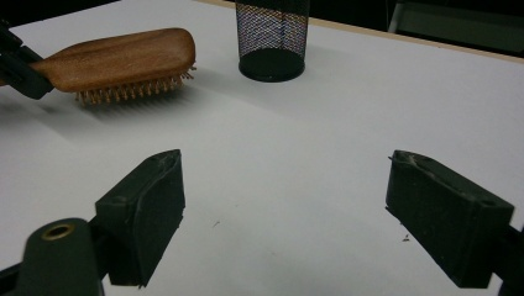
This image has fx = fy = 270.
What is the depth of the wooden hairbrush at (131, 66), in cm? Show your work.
Physical span ≈ 13.0 cm
Edge pixels: (50, 80), (194, 56)
Apparent span = √((194 − 50)² + (80 − 56)²) = 146 px
Depth = focal length × physical span ÷ apparent span = 270 × 13.0 ÷ 146 = 24.0 cm
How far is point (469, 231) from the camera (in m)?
0.066
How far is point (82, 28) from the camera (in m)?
0.448
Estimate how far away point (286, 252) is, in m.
0.163
